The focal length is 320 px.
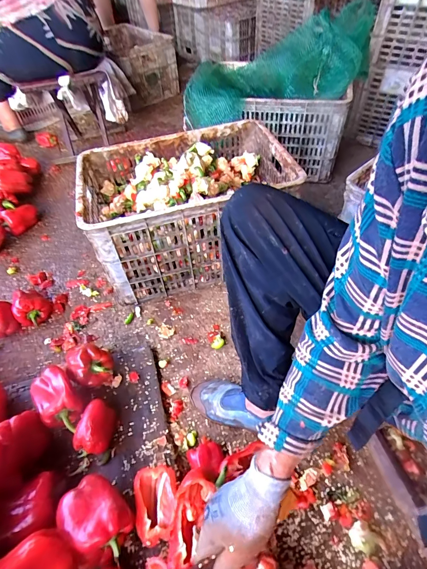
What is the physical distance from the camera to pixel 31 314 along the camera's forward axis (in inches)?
33.33

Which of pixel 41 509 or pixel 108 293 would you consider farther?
pixel 108 293

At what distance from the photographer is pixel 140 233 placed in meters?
0.74

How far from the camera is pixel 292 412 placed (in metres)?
0.37

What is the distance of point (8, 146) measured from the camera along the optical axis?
4.406ft

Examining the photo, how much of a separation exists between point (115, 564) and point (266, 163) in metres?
0.94

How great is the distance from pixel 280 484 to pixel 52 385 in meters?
0.51

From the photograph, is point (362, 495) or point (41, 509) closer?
point (41, 509)

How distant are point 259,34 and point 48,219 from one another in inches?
44.12

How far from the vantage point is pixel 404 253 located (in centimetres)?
25.2

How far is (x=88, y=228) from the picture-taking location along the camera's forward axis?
66.7cm

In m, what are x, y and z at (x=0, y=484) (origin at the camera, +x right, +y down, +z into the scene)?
(-0.354, 0.334, 0.532)

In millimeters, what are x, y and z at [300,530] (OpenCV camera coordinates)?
(150, 426, 552)

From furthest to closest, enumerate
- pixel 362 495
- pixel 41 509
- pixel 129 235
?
pixel 129 235, pixel 362 495, pixel 41 509

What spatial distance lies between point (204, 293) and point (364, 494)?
563 mm

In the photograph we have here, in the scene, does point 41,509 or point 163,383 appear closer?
point 41,509

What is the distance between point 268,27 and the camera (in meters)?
1.25

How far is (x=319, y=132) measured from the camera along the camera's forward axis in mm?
1058

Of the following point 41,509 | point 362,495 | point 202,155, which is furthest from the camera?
point 202,155

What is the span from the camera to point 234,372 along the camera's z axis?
748mm

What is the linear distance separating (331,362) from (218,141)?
760 millimetres

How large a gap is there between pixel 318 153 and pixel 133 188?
655 mm

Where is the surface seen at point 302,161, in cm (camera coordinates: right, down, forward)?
(31.7, -44.2, 114.4)
